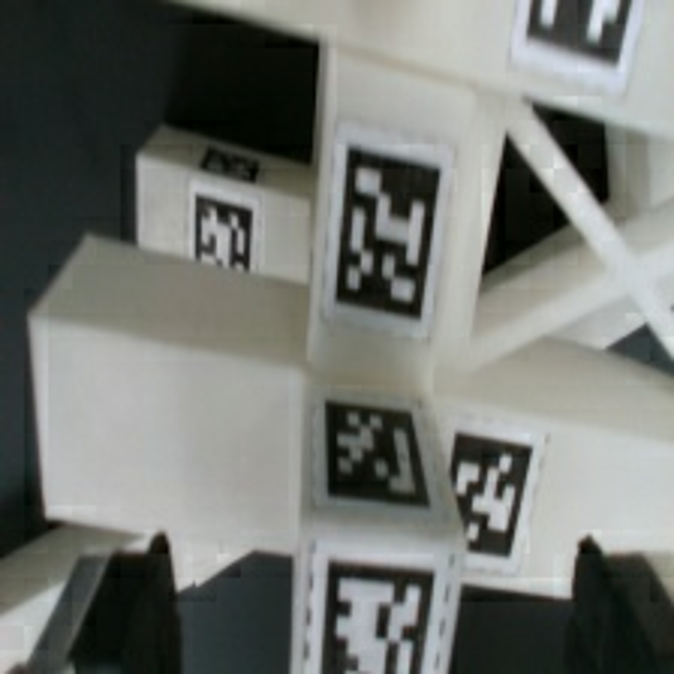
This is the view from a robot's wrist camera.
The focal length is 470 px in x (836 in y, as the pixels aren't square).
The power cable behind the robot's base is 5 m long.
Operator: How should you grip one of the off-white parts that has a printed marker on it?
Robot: Grip it firmly but gently by its plain sides, keeping the fingers off the marker so it stays visible and undamaged.
Operator: how far is it the point at <212, 332> to point <154, 200>
Round it.
Robot: 7 cm.
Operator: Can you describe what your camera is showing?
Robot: I see pale, off-white blocky parts and beams, several with black-and-white square-patterned tags, against a dark background, with dark gripper fingers at the bottom.
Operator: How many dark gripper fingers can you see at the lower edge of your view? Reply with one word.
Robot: Two
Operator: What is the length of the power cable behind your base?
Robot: The power cable behind my base is 5 m long.
